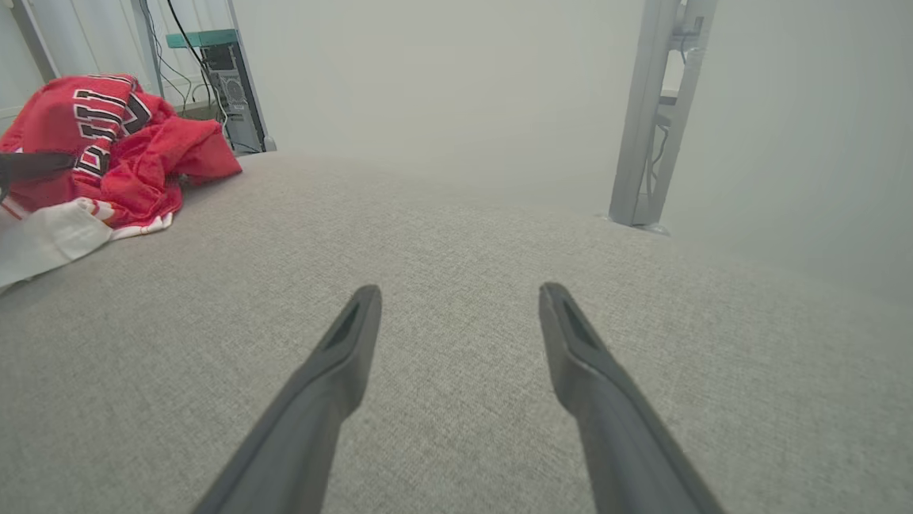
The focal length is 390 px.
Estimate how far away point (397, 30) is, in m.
0.68
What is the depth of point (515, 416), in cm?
14.9
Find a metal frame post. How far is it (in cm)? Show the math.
Location: (653, 102)
Edge pixels: (633, 76), (696, 88)
Apparent span = √((696 - 633)² + (88 - 76)²) = 64 px
Physical span ≈ 7.5 cm
Depth = focal length × physical span / apparent span = 390 × 7.5 / 64 = 45.7 cm
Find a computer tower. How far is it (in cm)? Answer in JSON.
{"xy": [229, 95], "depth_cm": 159.9}
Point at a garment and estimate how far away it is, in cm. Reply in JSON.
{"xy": [115, 147], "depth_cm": 31.2}
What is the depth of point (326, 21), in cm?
77.0
